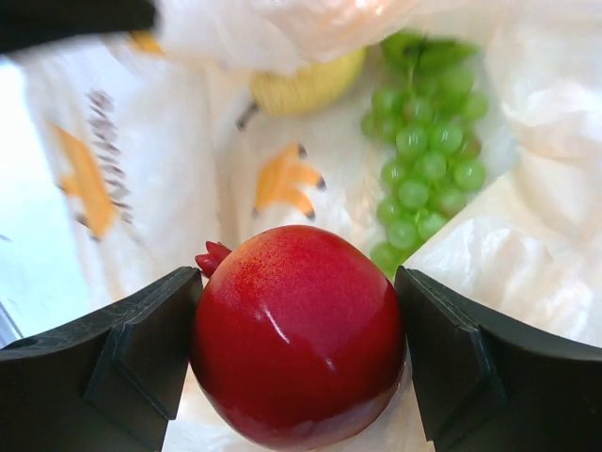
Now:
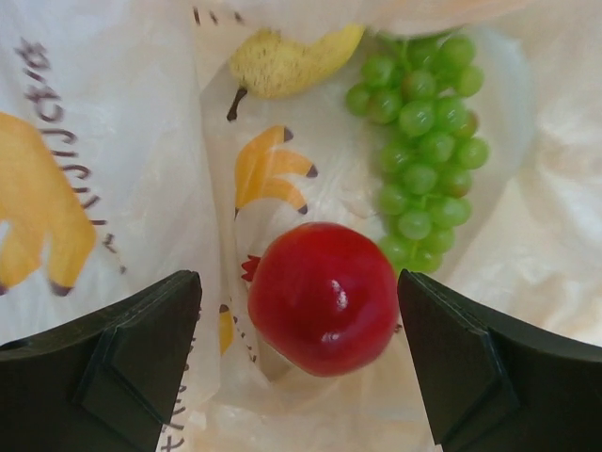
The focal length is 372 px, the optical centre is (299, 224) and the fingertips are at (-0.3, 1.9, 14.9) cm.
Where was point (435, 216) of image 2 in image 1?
[418, 228]
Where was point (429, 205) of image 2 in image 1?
[420, 218]
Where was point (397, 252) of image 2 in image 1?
[387, 258]
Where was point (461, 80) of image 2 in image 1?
[465, 105]
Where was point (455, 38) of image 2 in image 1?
[454, 68]
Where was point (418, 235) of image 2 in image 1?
[402, 244]
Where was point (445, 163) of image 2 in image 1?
[437, 181]
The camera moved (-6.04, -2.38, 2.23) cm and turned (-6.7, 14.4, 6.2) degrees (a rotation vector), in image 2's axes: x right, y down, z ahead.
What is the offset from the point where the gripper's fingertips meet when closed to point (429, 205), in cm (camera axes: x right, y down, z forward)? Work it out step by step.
Same point in image 1: (420, 218)
Lens distortion: small
Without the rotation = (420, 218) rotated by (6.7, -14.4, -6.2) degrees = (320, 168)
Disparity in x = 320 - 429 = -109 px
Pixels from centre = 320 - 299 = 21 px
Depth = (focal length × move right - pixels from centre × move ahead) / disparity = (372 × (-6.04) - 21 × 2.23) / (-109) = (-2246.88 - 46.83) / (-109) = -2293.71 / (-109) = 21.0 cm
Right of the camera = (x - centre x) × depth / focal length = (429 - 299) × 21.0 / 372 = 7.3 cm
Down from the camera = (y - centre y) × depth / focal length = (205 - 224) × 21.0 / 372 = -1.1 cm
Offset = (right, down, depth) - fingertips = (7.3, -1.1, 21.0) - (-0.3, 1.9, 14.9) = (7.6, -3.0, 6.1) cm
Between the fingers? no
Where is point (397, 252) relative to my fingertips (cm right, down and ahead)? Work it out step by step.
Same point in image 1: (387, 258)
Lens distortion: small
Without the rotation = (387, 258) rotated by (6.7, -14.4, -6.2) degrees = (293, 210)
Disparity in x = 293 - 397 = -104 px
Pixels from centre = 293 - 299 = -6 px
Depth = (focal length × move right - pixels from centre × move ahead) / disparity = (372 × (-6.04) - (-6) × 2.23) / (-104) = (-2246.88 - (-13.38)) / (-104) = -2233.5 / (-104) = 21.5 cm
Right of the camera = (x - centre x) × depth / focal length = (397 - 299) × 21.5 / 372 = 5.7 cm
Down from the camera = (y - centre y) × depth / focal length = (252 - 224) × 21.5 / 372 = 1.6 cm
Offset = (right, down, depth) - fingertips = (5.7, 1.6, 21.5) - (-0.3, 1.9, 14.9) = (6.0, -0.3, 6.6) cm
Between the fingers? no
